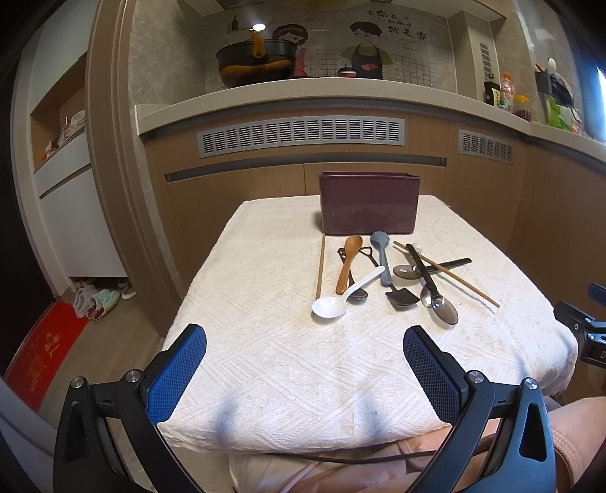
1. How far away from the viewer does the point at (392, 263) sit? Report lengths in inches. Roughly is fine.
13 in
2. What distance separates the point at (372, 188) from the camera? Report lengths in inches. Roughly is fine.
15 in
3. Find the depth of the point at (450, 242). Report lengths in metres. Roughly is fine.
0.38 m
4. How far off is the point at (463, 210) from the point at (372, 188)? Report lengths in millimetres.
518 mm
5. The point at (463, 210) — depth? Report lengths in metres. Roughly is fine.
0.65 m
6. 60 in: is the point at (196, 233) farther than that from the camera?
Nope
